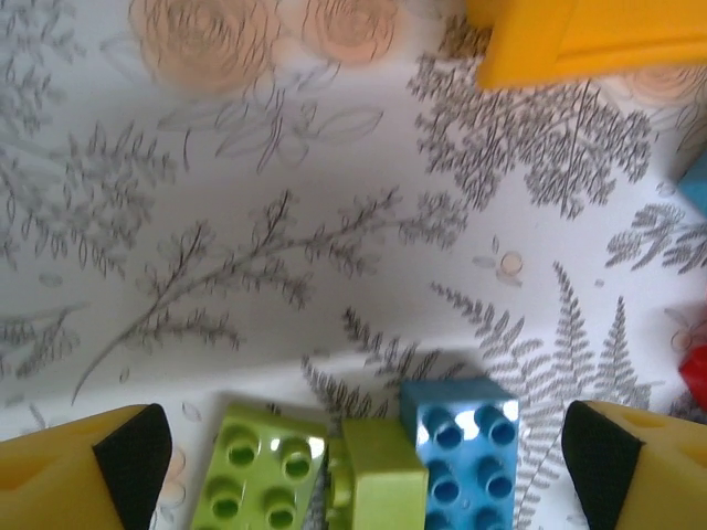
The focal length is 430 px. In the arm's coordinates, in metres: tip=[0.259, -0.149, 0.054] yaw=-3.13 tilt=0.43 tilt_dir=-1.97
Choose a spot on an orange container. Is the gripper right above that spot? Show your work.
Orange container: pixel (546, 41)
Going straight down, the gripper lands at: (340, 366)
Offset right in the picture ≈ 0.045 m
Offset up in the picture ≈ 0.084 m
Picture right, in the arm's axes = (cos(yaw), sin(yaw)) = (cos(-3.13), sin(-3.13)) = (-1.000, -0.012)
Picture up, in the arm's axes = (-sin(yaw), cos(yaw)) = (0.012, -1.000)
Move = offset right · picture right + offset up · picture up = 0.045 · (-1.000, -0.012) + 0.084 · (0.012, -1.000) = (-0.044, -0.085) m
Target = tip + move = (0.259, -0.149) + (-0.044, -0.085) = (0.215, -0.234) m
Distance to move = √((-0.044)² + (-0.085)²) = 0.096 m
Lined up (within 0.02 m)? 0.096 ≥ 0.02, so no
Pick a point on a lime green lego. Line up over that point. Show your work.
Lime green lego: pixel (268, 455)
Going straight down, the gripper lands at: (340, 366)
Offset right in the picture ≈ -0.022 m
Offset up in the picture ≈ -0.023 m
Picture right, in the arm's axes = (cos(yaw), sin(yaw)) = (cos(-3.13), sin(-3.13)) = (-1.000, -0.012)
Picture up, in the arm's axes = (-sin(yaw), cos(yaw)) = (0.012, -1.000)
Move = offset right · picture right + offset up · picture up = -0.022 · (-1.000, -0.012) + (-0.023) · (0.012, -1.000) = (0.022, 0.023) m
Target = tip + move = (0.259, -0.149) + (0.022, 0.023) = (0.281, -0.126) m
Distance to move = √(0.022² + 0.023²) = 0.032 m
Lined up before moving (within 0.02 m)? 0.032 ≥ 0.02, so no
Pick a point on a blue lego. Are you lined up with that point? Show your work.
Blue lego: pixel (460, 424)
Going straight down, the gripper lands at: (340, 366)
Offset right in the picture ≈ 0.032 m
Offset up in the picture ≈ -0.014 m
Picture right, in the arm's axes = (cos(yaw), sin(yaw)) = (cos(-3.13), sin(-3.13)) = (-1.000, -0.012)
Picture up, in the arm's axes = (-sin(yaw), cos(yaw)) = (0.012, -1.000)
Move = offset right · picture right + offset up · picture up = 0.032 · (-1.000, -0.012) + (-0.014) · (0.012, -1.000) = (-0.032, 0.014) m
Target = tip + move = (0.259, -0.149) + (-0.032, 0.014) = (0.227, -0.135) m
Distance to move = √((-0.032)² + 0.014²) = 0.035 m
Lined up (within 0.02 m)? 0.035 ≥ 0.02, so no
